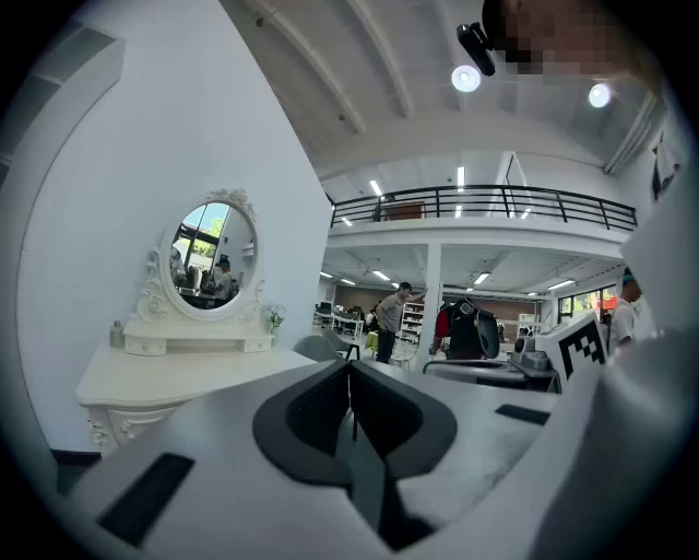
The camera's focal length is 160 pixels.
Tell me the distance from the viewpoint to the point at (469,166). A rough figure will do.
roughly 3.3 m
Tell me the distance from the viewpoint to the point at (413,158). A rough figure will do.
roughly 3.7 m
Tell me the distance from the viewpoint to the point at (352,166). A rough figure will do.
roughly 4.4 m
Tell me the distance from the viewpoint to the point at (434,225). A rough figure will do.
roughly 2.7 m
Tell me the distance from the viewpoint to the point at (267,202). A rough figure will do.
roughly 1.0 m
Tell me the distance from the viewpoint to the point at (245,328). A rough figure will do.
roughly 0.9 m
